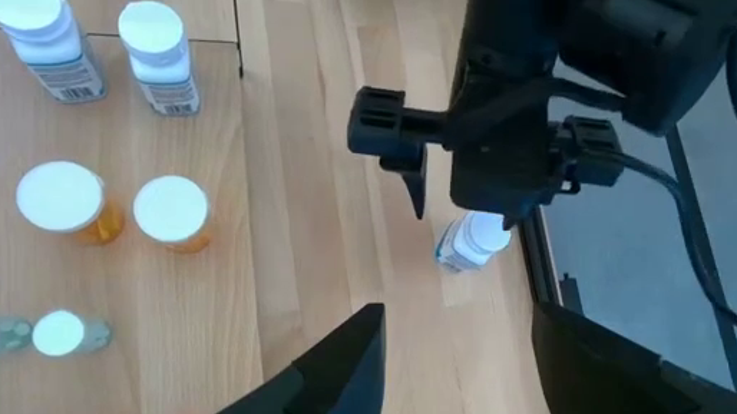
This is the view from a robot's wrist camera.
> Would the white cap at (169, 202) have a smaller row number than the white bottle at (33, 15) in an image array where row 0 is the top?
No
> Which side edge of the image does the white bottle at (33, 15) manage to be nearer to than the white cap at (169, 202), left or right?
Left
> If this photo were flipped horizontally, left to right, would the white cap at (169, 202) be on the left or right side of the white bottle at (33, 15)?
Left
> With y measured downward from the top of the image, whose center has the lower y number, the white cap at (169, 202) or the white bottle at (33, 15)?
The white bottle
